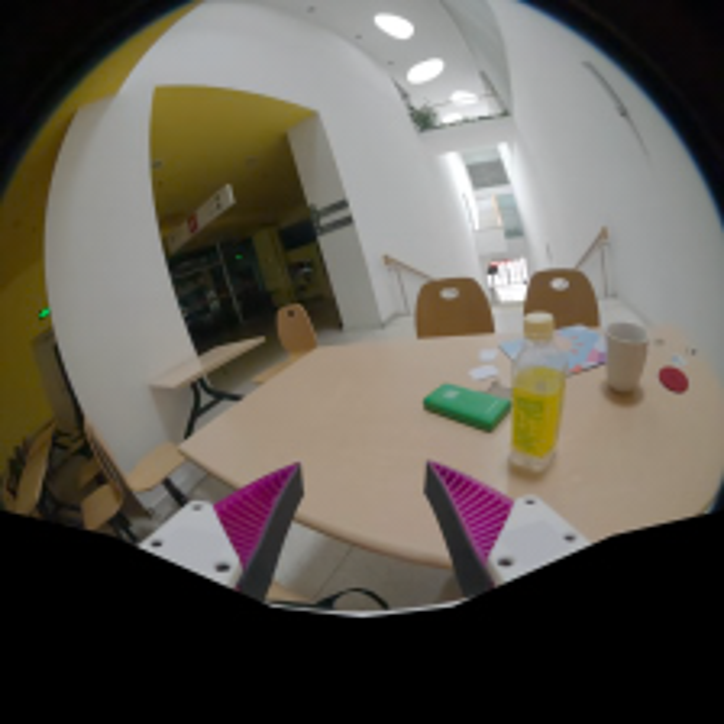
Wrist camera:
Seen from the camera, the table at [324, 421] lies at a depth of 0.51 m.
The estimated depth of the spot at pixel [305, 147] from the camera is 2.97 m.
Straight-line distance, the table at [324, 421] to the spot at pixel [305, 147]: 3.97 m.
